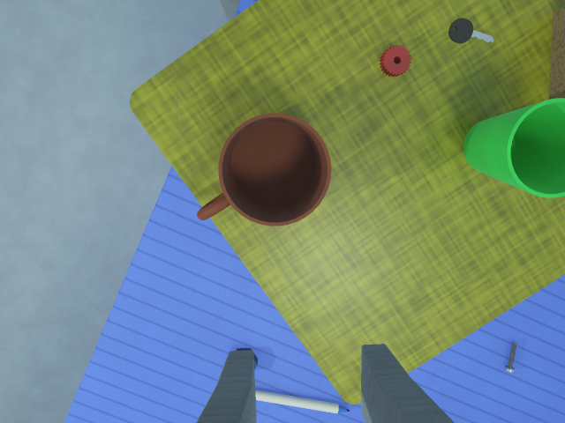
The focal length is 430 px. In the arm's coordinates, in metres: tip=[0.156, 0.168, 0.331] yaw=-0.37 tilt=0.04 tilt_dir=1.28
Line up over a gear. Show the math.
Gear: at (400, 59)
Where the gripper would land: (280, 210)
Gap right in the image ≈ 0.119 m
Gap up in the image ≈ 0.143 m
Image right, in the arm's axes = (cos(yaw), sin(yaw)) = (cos(-0.37), sin(-0.37)) = (0.932, -0.362)
Image up, in the arm's axes = (-sin(yaw), cos(yaw)) = (0.362, 0.932)
Move = gap right × image right + gap up × image up = 0.119 × (0.932, -0.362) + 0.143 × (0.362, 0.932) = (0.163, 0.090) m
Target = tip + move = (0.156, 0.168) + (0.163, 0.090) = (0.319, 0.258) m
Length of the move = √(0.163² + 0.090²) = 0.186 m
Lined up before the move (within 0.02 m)? 0.186 ≥ 0.02, so no
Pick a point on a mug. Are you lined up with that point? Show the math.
Mug: at (272, 171)
Where the gripper would land: (280, 210)
Gap right in the image ≈ -0.007 m
Gap up in the image ≈ 0.040 m
Image right, in the arm's axes = (cos(yaw), sin(yaw)) = (cos(-0.37), sin(-0.37)) = (0.932, -0.362)
Image up, in the arm's axes = (-sin(yaw), cos(yaw)) = (0.362, 0.932)
Move = gap right × image right + gap up × image up = -0.007 × (0.932, -0.362) + 0.040 × (0.362, 0.932) = (0.008, 0.040) m
Target = tip + move = (0.156, 0.168) + (0.008, 0.040) = (0.164, 0.208) m
Length of the move = √(0.008² + 0.040²) = 0.041 m
Lined up (within 0.02 m)? 0.041 ≥ 0.02, so no
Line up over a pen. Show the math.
Pen: at (299, 402)
Where the gripper would land: (280, 210)
Gap right in the image ≈ 0.013 m
Gap up in the image ≈ -0.213 m
Image right, in the arm's axes = (cos(yaw), sin(yaw)) = (cos(-0.37), sin(-0.37)) = (0.932, -0.362)
Image up, in the arm's axes = (-sin(yaw), cos(yaw)) = (0.362, 0.932)
Move = gap right × image right + gap up × image up = 0.013 × (0.932, -0.362) + (-0.213) × (0.362, 0.932) = (-0.065, -0.203) m
Target = tip + move = (0.156, 0.168) + (-0.065, -0.203) = (0.091, -0.035) m
Length of the move = √((-0.065)² + (-0.203)²) = 0.213 m
Lined up before the move (within 0.02 m)? 0.213 ≥ 0.02, so no
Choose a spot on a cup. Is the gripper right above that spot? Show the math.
Cup: at (528, 148)
Where the gripper would land: (280, 210)
Gap right in the image ≈ 0.242 m
Gap up in the image ≈ 0.054 m
Image right, in the arm's axes = (cos(yaw), sin(yaw)) = (cos(-0.37), sin(-0.37)) = (0.932, -0.362)
Image up, in the arm's axes = (-sin(yaw), cos(yaw)) = (0.362, 0.932)
Move = gap right × image right + gap up × image up = 0.242 × (0.932, -0.362) + 0.054 × (0.362, 0.932) = (0.245, -0.037) m
Target = tip + move = (0.156, 0.168) + (0.245, -0.037) = (0.401, 0.131) m
Length of the move = √(0.245² + (-0.037)²) = 0.248 m
Lined up (within 0.02 m)? 0.248 ≥ 0.02, so no
